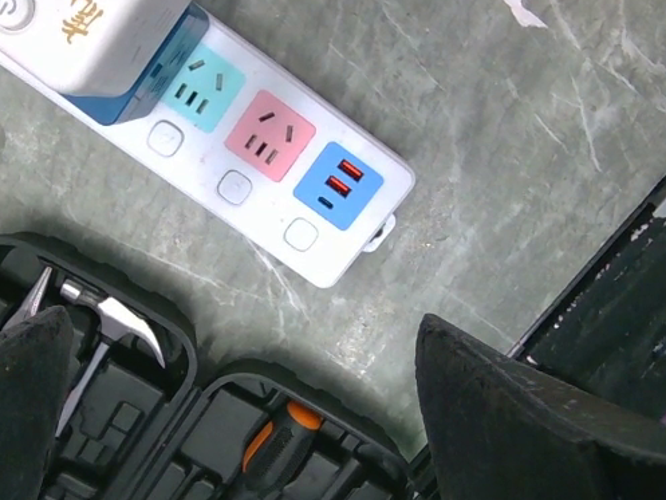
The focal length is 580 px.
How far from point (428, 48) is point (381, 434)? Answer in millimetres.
219 mm
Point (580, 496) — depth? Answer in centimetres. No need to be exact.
7 cm
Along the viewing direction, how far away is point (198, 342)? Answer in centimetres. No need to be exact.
35 cm
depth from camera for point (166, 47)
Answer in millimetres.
216 mm
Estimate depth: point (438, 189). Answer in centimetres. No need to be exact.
33 cm
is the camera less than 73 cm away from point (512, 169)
yep
